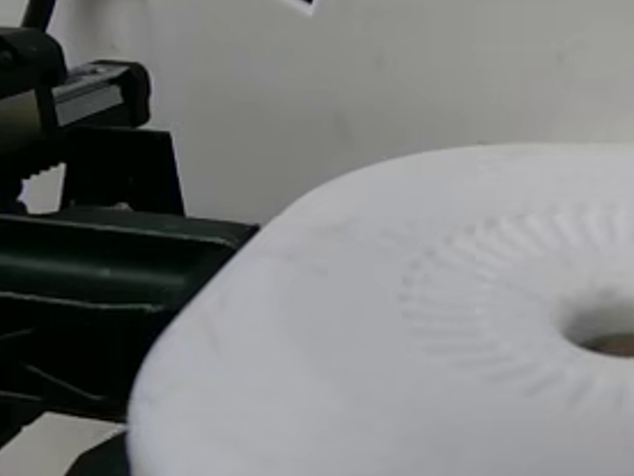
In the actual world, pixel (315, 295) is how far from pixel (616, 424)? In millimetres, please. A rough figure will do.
24mm
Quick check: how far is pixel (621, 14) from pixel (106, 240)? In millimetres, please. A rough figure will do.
63mm
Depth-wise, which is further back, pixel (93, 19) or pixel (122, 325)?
Pixel (93, 19)
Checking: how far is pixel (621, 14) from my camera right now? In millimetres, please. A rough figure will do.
94mm
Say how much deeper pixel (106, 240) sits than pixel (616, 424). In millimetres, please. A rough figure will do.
52mm
